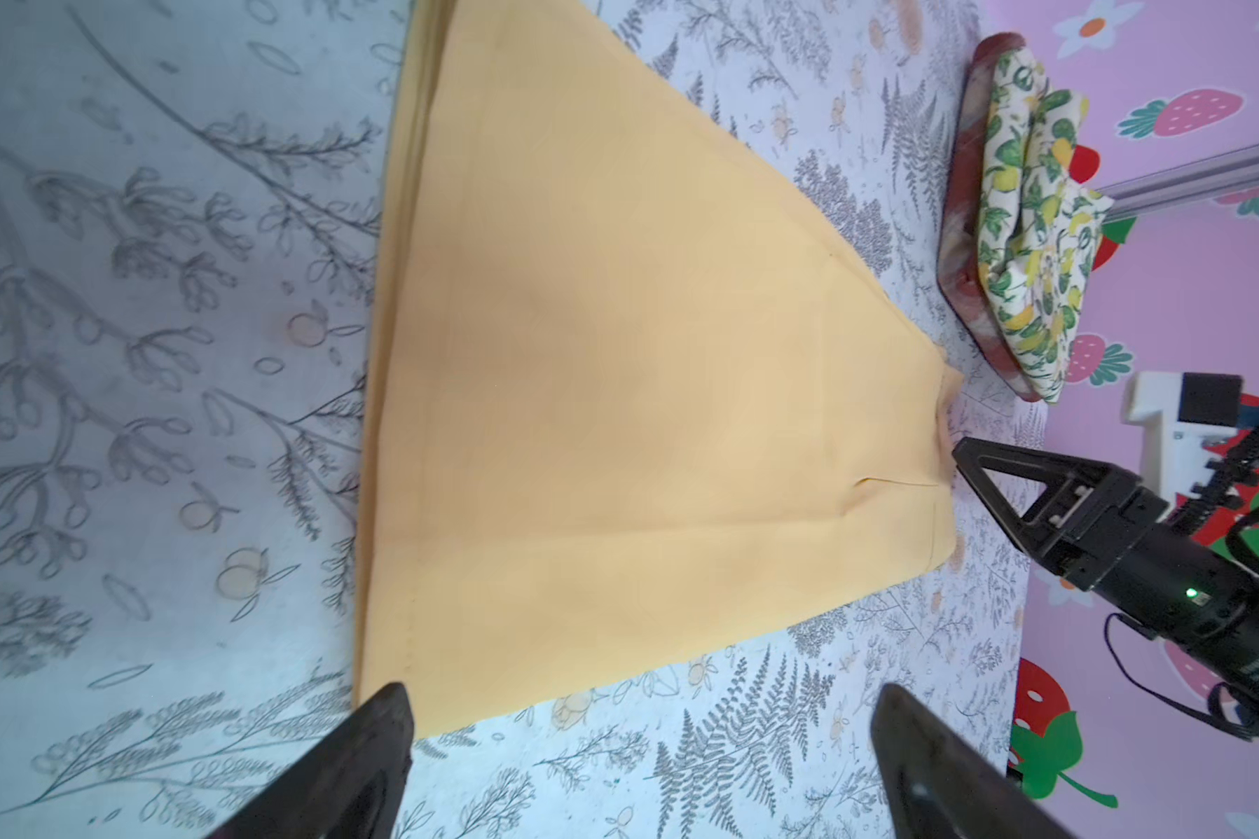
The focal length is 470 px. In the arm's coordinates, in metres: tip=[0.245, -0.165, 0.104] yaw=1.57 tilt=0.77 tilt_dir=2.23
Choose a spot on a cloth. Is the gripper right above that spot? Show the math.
Cloth: pixel (661, 405)
Spot straight below the gripper: (486, 592)
Error right in the picture ≈ 0.080 m
Error up in the picture ≈ 0.062 m
Picture right, in the arm's axes = (cos(yaw), sin(yaw)) = (cos(1.57), sin(1.57)) = (0.001, 1.000)
Picture up, in the arm's axes = (-sin(yaw), cos(yaw)) = (-1.000, 0.001)
Move = error right * picture right + error up * picture up = 0.080 * (0.001, 1.000) + 0.062 * (-1.000, 0.001) = (-0.062, 0.080) m
New position = tip + move = (0.245, -0.165) + (-0.062, 0.080) = (0.183, -0.085) m
Length of the move = sqrt((-0.062)^2 + 0.080^2) = 0.101 m
Lined up (within 0.02 m)? 0.101 >= 0.02, so no
